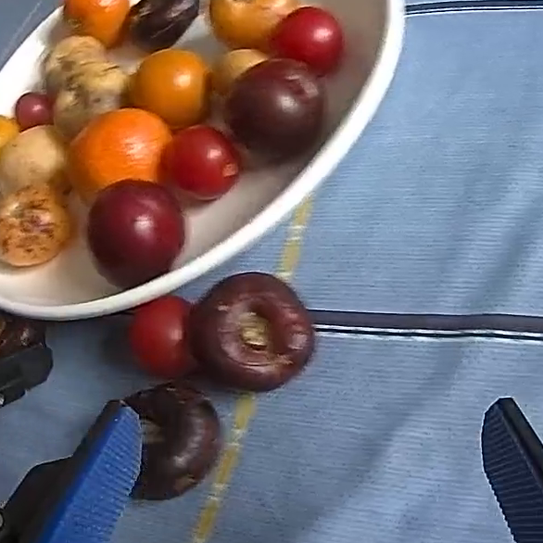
Let's figure out how wide the chestnut near (251, 333) is. Reply in plain English.

4 cm

Need depth of the red tomato near (308, 36) from the camera. Reply in plain English.

Looks like 23 cm.

What's the camera depth reading for the chestnut near (251, 333)? Reply in plain English.

19 cm, roughly.

